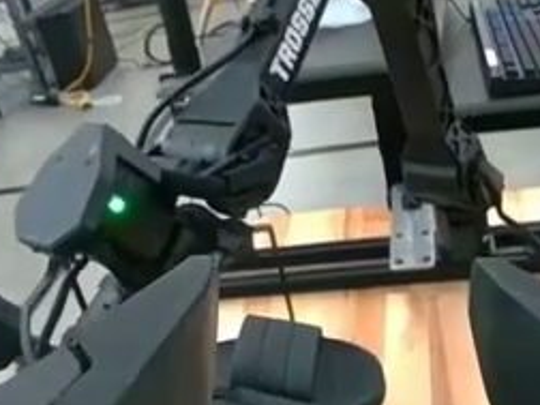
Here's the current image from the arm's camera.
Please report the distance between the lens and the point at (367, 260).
81.9 centimetres
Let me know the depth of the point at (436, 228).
77.7 centimetres
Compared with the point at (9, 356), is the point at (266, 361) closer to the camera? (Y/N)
N
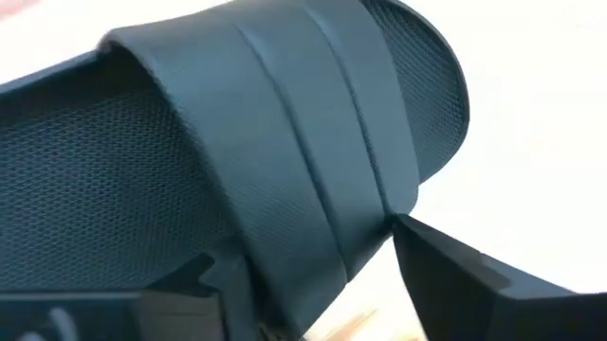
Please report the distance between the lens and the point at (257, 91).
7.8 centimetres
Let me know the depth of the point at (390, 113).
10.2 centimetres
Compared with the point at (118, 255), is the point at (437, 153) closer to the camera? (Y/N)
N
